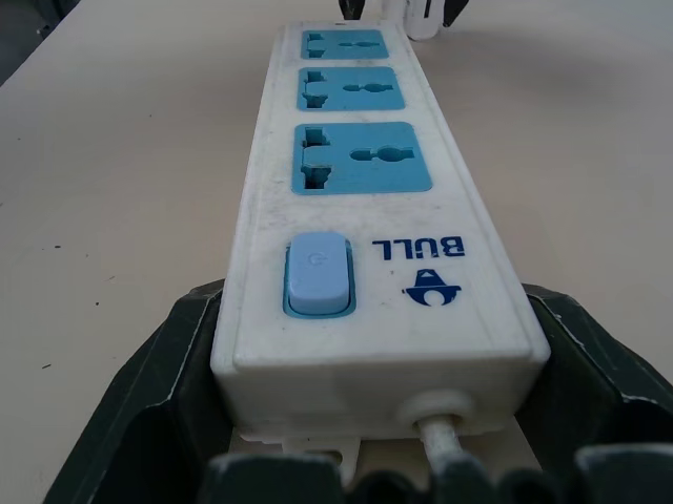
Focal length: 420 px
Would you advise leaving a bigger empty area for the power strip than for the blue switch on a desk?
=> yes
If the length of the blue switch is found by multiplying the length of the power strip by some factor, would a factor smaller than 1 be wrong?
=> no
